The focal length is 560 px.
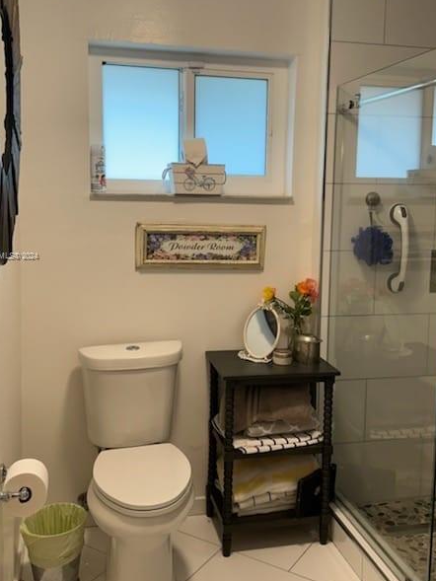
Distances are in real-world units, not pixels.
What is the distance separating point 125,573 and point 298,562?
2.27ft

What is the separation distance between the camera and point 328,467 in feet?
7.43

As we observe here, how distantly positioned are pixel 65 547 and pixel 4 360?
76cm

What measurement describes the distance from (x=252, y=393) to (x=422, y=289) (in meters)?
0.78

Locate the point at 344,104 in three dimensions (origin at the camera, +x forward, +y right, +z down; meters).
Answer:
(2.27, 0.53, -0.78)

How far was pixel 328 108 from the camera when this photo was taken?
2297mm

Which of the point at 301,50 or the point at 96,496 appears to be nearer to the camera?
the point at 96,496

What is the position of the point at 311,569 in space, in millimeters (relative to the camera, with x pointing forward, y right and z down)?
(2160, 350, 1045)

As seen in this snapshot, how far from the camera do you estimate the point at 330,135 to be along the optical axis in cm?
233

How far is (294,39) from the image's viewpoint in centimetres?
230

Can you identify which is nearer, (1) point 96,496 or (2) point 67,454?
(1) point 96,496

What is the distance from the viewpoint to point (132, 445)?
2.22 meters

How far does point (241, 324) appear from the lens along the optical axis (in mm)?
2462

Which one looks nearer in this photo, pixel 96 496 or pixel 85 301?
pixel 96 496

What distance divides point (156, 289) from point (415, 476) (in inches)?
51.5

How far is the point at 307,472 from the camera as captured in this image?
2319 millimetres

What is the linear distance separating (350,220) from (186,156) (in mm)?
742

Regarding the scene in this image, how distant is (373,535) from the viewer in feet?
7.10

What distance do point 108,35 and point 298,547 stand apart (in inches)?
85.5

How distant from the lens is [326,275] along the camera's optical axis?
2.41m

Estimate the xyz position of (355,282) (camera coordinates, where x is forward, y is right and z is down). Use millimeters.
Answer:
(2368, 585, -35)
